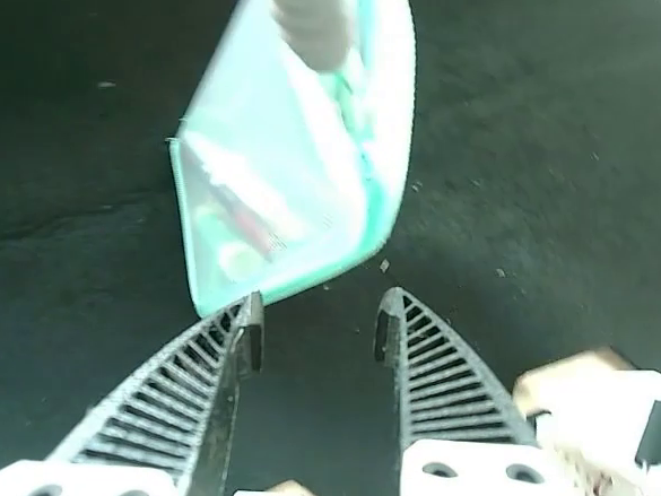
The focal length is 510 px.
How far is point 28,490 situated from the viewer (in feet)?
0.22

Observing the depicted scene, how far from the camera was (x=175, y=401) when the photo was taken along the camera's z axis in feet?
0.31

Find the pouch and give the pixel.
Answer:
(290,196)

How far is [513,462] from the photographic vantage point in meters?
0.08

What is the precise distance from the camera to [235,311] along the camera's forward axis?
0.13 m

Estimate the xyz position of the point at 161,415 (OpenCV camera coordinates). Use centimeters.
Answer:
(-3.0, 2.9, 8.9)

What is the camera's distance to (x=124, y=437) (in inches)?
3.32

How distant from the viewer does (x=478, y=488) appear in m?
0.07

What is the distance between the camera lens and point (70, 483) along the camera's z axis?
0.07m

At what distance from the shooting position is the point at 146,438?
8.5cm

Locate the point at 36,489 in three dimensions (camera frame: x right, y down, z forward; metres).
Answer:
(-0.040, 0.033, 0.068)
